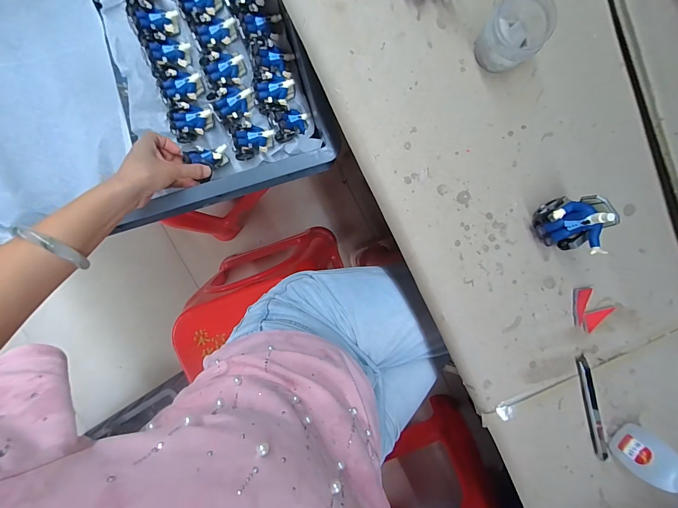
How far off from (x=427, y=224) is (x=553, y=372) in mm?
219

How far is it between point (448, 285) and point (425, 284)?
0.024m

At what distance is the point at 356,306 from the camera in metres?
0.475

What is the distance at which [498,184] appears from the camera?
0.334 meters

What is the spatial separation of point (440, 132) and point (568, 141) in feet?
0.444

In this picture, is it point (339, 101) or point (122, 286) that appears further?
point (122, 286)

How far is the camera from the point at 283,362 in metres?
0.368

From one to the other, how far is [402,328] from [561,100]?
0.333m

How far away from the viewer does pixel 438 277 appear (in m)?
0.343

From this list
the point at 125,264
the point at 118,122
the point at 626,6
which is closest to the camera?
the point at 626,6

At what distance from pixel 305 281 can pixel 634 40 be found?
1.524ft

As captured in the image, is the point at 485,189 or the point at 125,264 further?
the point at 125,264

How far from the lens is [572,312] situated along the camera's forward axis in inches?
13.73

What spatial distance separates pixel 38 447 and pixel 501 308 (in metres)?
0.377

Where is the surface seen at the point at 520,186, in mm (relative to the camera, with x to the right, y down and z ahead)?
(191, -71, 337)

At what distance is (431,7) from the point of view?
317mm

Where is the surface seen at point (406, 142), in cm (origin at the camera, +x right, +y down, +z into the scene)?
(6.9, -11.3, 32.7)

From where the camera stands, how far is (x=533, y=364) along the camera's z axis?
0.358m

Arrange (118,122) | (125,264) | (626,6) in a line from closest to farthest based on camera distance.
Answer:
(626,6)
(118,122)
(125,264)

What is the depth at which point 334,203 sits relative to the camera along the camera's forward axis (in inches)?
40.80

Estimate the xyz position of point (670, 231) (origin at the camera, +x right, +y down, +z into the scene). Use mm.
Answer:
(346, -24, 335)

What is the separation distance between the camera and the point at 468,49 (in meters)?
0.320

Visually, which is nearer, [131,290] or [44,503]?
[44,503]
